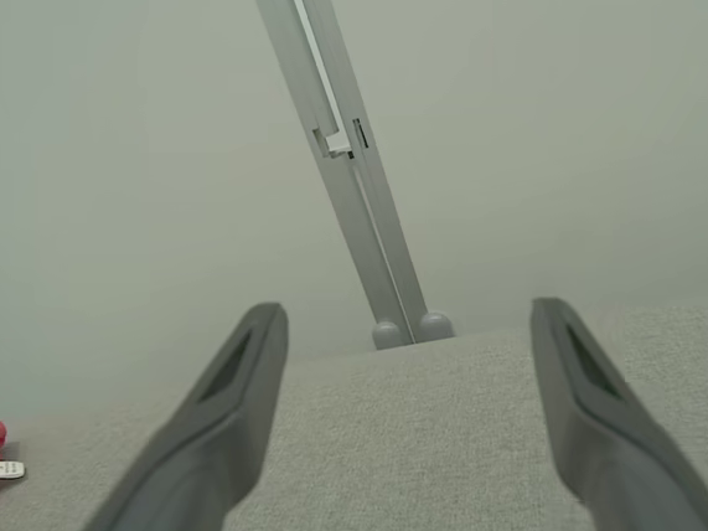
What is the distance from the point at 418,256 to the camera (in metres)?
0.755

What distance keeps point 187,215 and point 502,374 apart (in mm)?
535

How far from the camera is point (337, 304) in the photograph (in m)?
0.811

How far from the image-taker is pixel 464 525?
285 millimetres

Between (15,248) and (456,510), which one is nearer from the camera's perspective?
(456,510)

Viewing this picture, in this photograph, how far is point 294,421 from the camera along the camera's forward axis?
1.386 ft

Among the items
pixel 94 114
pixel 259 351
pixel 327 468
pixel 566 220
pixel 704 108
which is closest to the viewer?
pixel 259 351

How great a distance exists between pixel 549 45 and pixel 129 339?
2.284ft

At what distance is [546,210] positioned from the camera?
0.689 meters

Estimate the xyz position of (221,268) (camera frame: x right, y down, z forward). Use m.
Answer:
(-0.174, 0.005, 0.829)

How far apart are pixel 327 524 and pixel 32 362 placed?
832 millimetres

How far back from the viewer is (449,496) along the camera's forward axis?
1.000 feet

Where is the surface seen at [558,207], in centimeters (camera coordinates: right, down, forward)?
(23.3, -6.5, 68.4)

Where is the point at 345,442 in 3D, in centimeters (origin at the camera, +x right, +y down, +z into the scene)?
(-0.4, 10.9, 37.8)

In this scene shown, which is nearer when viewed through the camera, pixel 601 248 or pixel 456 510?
pixel 456 510

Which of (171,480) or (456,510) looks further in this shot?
(456,510)

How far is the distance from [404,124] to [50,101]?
1.476 ft

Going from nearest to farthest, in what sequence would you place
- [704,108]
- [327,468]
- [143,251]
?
1. [327,468]
2. [704,108]
3. [143,251]

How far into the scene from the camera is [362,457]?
357mm

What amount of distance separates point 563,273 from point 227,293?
44.0 cm

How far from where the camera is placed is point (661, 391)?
32.6 centimetres

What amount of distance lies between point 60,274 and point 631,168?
77.3cm

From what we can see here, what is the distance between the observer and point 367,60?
67.0 centimetres
